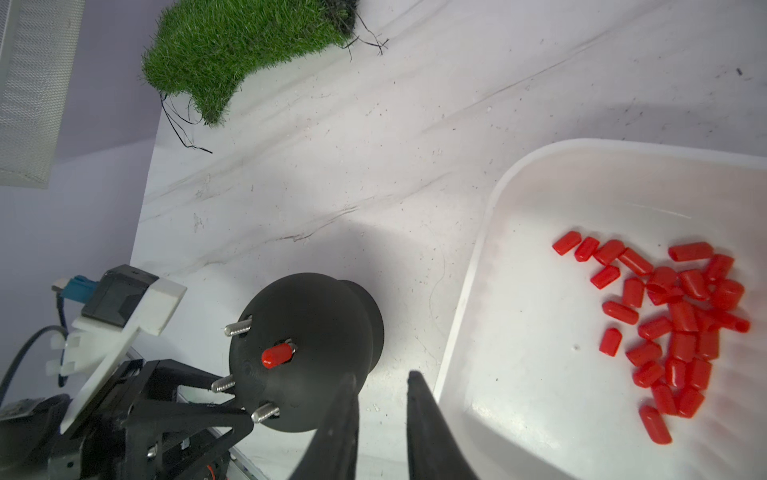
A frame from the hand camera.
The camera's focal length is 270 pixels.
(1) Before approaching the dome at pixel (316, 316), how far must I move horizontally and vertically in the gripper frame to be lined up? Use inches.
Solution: 1.9 inches left; 2.2 inches down.
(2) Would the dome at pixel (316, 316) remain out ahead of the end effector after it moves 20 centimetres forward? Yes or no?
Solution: No.
